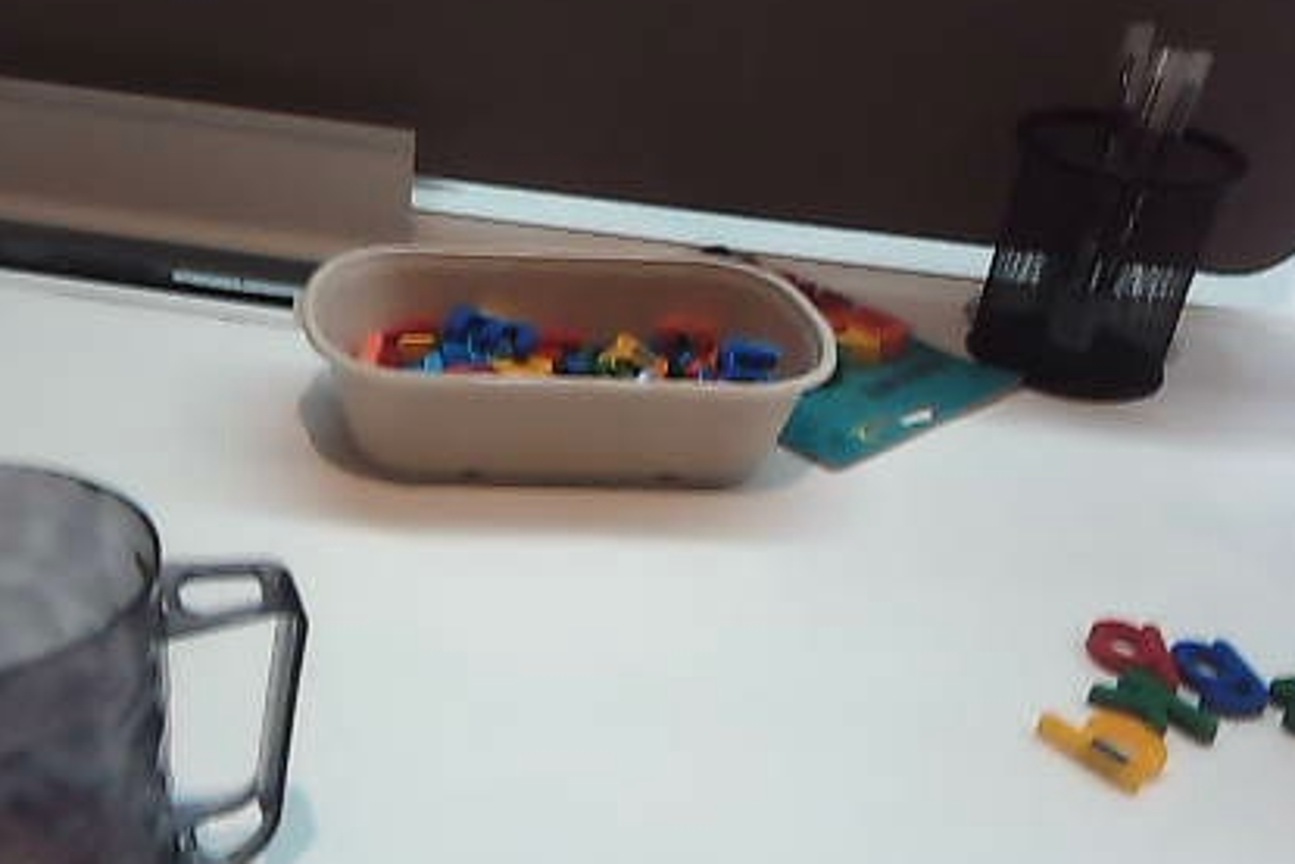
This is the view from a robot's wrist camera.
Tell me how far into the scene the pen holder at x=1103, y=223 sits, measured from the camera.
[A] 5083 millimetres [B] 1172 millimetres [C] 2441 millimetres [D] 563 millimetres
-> D
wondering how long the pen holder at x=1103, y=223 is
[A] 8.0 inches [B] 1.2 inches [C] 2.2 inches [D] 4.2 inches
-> D
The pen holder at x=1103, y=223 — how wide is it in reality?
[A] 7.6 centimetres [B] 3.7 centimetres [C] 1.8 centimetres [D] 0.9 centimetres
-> A
